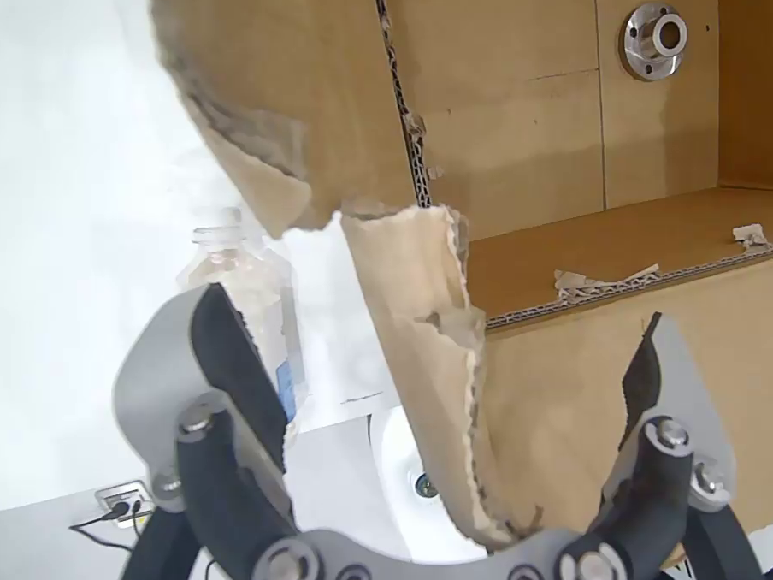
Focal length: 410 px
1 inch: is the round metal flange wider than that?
Yes.
